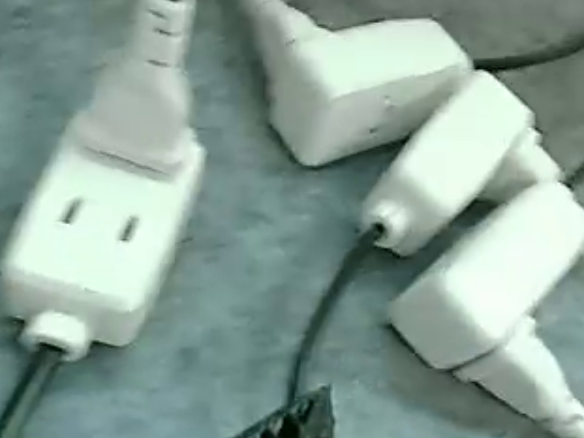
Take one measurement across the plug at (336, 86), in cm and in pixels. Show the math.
Actual span ≈ 3.6 cm
Edges: (316, 163), (353, 27)
Apparent span = √((353 − 316)² + (163 − 27)²) = 141 px
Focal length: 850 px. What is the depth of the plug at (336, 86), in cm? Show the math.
Distance from the camera = focal length × actual span / apparent span = 850 × 3.6 / 141 = 21.7 cm
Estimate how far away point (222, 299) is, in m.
0.200
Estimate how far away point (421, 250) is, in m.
0.227
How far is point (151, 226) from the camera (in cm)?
18.0
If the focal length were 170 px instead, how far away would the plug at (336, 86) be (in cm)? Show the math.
Distance from the camera = focal length × actual span / apparent span = 170 × 3.6 / 141 = 4.3 cm
